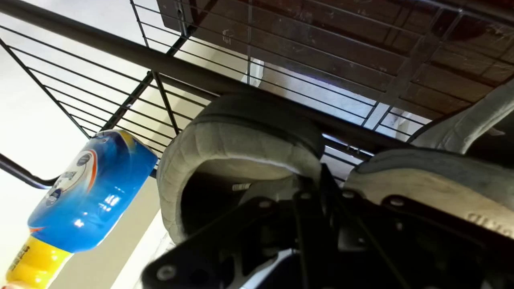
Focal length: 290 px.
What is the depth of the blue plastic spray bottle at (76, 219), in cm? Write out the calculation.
True size ≈ 8.5 cm
Opposite edges: (45, 195), (103, 239)
Size in the image = √((103 - 45)² + (239 - 195)²) = 73 px
Distance from the camera = focal length · true size / size in the image = 290 · 8.5 / 73 = 33.8 cm
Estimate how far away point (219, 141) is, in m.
0.151
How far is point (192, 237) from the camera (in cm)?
9.9
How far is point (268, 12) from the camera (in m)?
0.528
